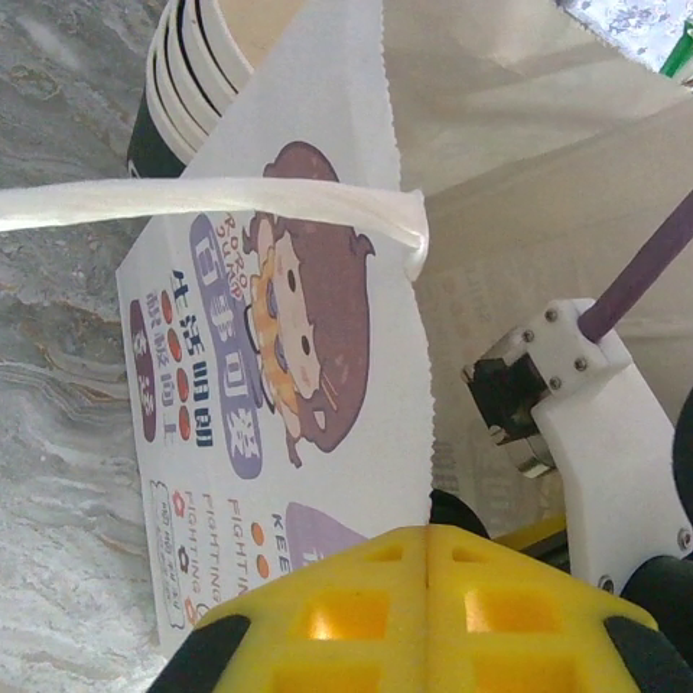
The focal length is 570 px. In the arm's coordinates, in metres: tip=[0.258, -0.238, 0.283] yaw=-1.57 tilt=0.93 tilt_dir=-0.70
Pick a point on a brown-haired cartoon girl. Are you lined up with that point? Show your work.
Brown-haired cartoon girl: pixel (309, 328)
Spot straight below the gripper: (425, 560)
Offset right in the image ~ 0.006 m, ignoring height (the point only appears left of the landing spot because of the viewpoint)
Offset up in the image ~ 0.050 m
Image right, in the arm's axes = (cos(yaw), sin(yaw)) = (cos(-1.57), sin(-1.57)) = (0.001, -1.000)
Image up, in the arm's axes = (-sin(yaw), cos(yaw)) = (1.000, 0.001)
Move = offset right * image right + offset up * image up = 0.006 * (0.001, -1.000) + 0.050 * (1.000, 0.001) = (0.050, -0.006) m
Goal = tip + move = (0.258, -0.238) + (0.050, -0.006) = (0.308, -0.244) m
Distance to move = sqrt(0.050**2 + (-0.006)**2) = 0.050 m
Lined up (within 0.02 m)? 0.050 >= 0.02, so no
